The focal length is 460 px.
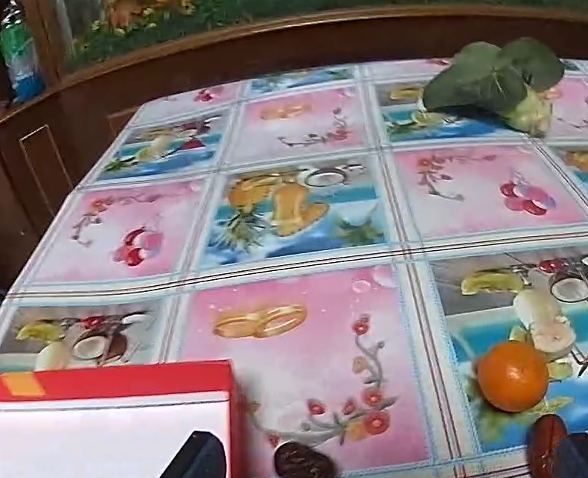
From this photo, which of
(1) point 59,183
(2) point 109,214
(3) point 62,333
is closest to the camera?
(3) point 62,333

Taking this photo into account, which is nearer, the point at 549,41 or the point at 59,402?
the point at 59,402

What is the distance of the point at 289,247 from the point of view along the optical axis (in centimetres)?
30.0

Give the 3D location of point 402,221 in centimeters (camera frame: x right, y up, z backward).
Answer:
(7.2, 1.2, -30.3)

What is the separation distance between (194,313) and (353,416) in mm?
119

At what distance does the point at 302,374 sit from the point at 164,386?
6.8 centimetres

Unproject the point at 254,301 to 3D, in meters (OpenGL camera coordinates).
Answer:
(-0.023, -0.036, -0.266)

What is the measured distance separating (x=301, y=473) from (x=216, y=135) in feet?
1.258

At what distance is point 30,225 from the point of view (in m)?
1.318

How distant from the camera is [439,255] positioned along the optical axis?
26.7cm

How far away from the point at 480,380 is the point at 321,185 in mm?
215

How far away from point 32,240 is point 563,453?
1570mm

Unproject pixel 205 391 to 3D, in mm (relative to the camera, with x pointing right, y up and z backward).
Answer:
(-43, -68, -202)

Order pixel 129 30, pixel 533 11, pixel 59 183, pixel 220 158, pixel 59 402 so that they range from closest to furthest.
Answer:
1. pixel 59 402
2. pixel 220 158
3. pixel 533 11
4. pixel 129 30
5. pixel 59 183

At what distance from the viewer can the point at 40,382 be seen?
205 mm

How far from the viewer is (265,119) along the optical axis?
1.585ft

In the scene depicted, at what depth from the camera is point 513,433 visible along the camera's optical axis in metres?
0.168

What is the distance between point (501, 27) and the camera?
1.091 m

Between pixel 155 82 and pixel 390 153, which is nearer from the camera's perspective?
pixel 390 153

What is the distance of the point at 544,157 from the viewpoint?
0.351m

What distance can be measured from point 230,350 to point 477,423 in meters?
0.132

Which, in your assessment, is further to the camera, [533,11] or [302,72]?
[533,11]

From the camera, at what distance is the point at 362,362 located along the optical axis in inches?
8.52
